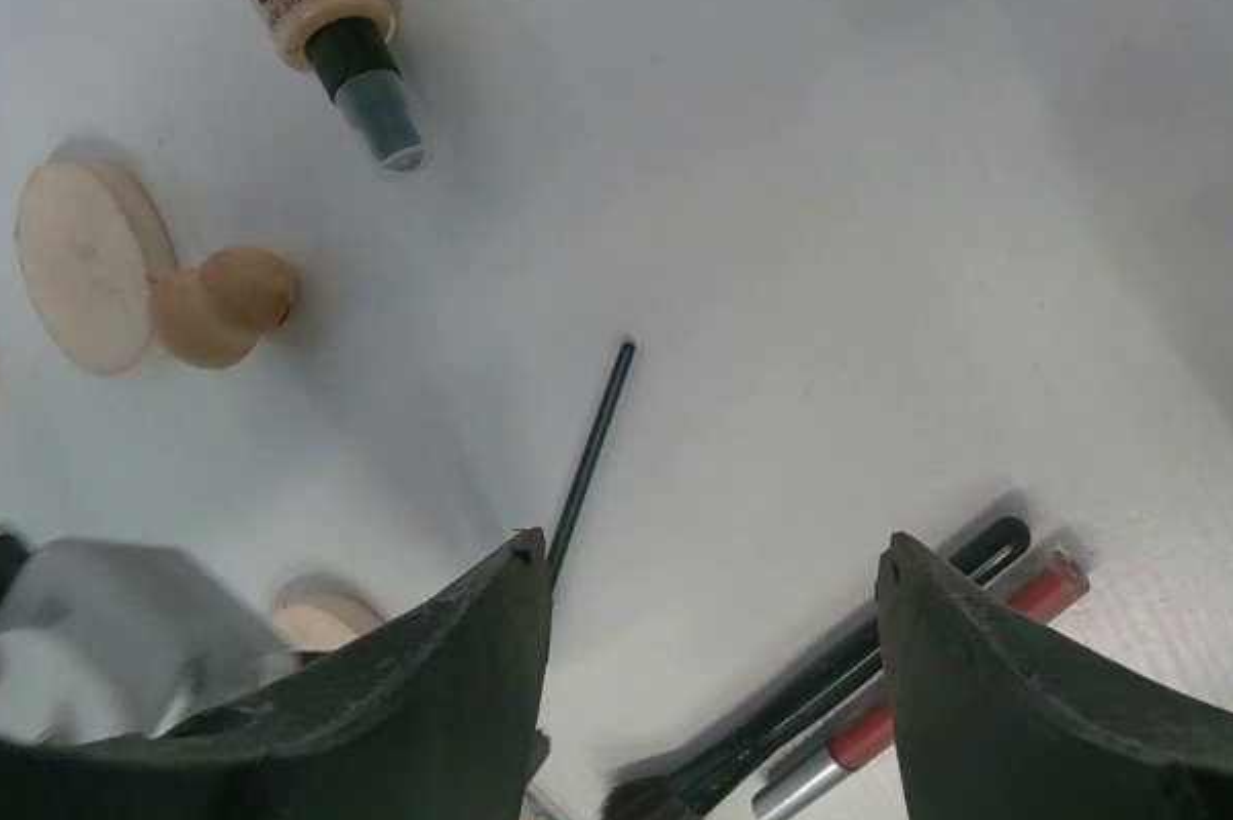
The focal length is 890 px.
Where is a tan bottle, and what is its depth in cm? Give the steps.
Location: (321, 3)
Endpoints: (305, 71), (394, 23)
Apparent span = sqrt((394 - 305)^2 + (71 - 23)^2) = 101 px
True span: about 3.0 cm
Distance = focal length * true span / apparent span = 890 * 3.0 / 101 = 26.4 cm
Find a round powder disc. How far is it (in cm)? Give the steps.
Location: (91, 230)
Endpoints: (70, 163), (128, 368)
Apparent span = sqrt((128 - 70)^2 + (368 - 163)^2) = 213 px
True span: about 8.4 cm
Distance = focal length * true span / apparent span = 890 * 8.4 / 213 = 35.1 cm
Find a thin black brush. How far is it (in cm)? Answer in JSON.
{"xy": [659, 804], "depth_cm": 30.1}
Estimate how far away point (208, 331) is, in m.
0.31
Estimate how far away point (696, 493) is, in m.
0.28
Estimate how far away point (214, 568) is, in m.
0.40
